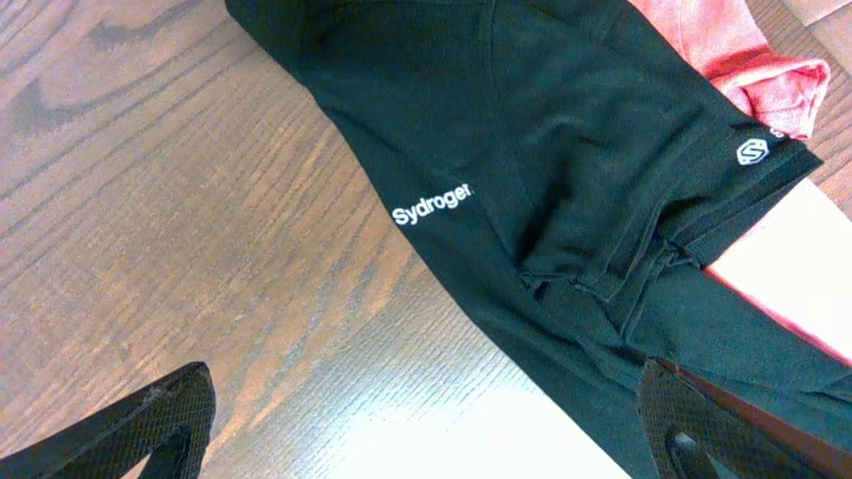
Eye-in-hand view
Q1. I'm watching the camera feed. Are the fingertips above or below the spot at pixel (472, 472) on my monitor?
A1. above

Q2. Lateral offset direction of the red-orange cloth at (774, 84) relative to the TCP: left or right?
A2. right

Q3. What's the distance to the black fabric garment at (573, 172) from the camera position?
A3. 29.1 cm

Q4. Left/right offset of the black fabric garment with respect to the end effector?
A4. 10.1 cm to the right

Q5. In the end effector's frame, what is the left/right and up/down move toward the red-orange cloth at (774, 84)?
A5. 23.5 cm to the right; 4.6 cm up

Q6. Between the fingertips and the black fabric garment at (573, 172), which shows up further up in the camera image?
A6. the black fabric garment at (573, 172)

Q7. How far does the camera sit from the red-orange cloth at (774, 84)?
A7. 28.8 cm

